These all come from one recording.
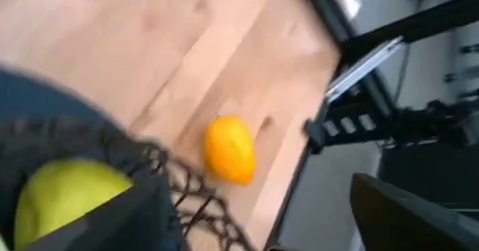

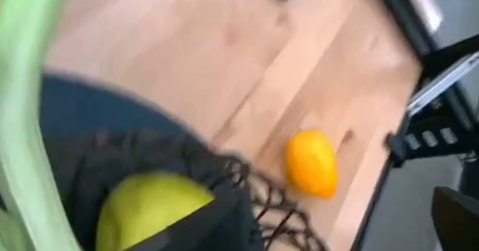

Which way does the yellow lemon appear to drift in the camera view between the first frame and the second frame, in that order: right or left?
right

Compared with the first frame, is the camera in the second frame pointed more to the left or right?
left

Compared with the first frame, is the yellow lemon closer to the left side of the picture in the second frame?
no

